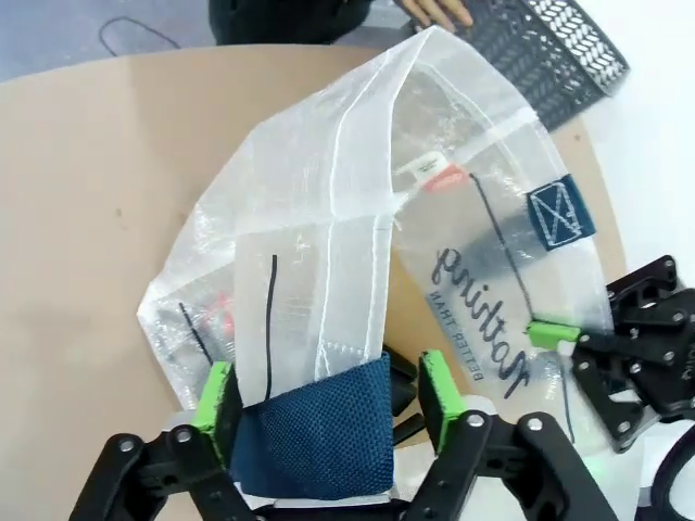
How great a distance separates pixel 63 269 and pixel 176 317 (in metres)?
0.112

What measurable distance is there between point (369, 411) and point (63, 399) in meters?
0.292

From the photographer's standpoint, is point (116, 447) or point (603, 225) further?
point (603, 225)

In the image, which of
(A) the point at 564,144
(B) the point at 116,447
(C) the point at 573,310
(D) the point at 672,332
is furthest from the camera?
(A) the point at 564,144

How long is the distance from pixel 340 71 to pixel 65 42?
1.415 m

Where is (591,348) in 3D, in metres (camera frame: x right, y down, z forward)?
(0.118, 0.034, 0.170)

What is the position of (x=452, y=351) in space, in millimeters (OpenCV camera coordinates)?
(58, 43, 228)

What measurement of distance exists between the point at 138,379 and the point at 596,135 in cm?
111.3

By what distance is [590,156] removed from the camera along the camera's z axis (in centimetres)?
73.2

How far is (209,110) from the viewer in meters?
0.355

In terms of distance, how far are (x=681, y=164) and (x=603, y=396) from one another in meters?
0.910

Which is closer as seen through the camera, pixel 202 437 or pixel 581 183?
pixel 202 437

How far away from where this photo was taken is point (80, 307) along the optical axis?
27.6 cm

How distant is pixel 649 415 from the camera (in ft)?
0.451

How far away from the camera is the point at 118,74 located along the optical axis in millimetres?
311

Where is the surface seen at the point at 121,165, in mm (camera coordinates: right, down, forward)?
(-215, -106, 307)

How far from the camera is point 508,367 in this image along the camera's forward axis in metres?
0.213

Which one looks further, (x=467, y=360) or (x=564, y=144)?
(x=564, y=144)

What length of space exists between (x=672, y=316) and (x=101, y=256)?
1.323ft

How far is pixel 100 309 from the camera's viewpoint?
0.932 feet

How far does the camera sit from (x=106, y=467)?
7.9cm

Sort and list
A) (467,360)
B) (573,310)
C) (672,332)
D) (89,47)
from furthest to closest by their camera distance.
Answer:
1. (89,47)
2. (467,360)
3. (573,310)
4. (672,332)

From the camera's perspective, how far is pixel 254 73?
1.258 feet
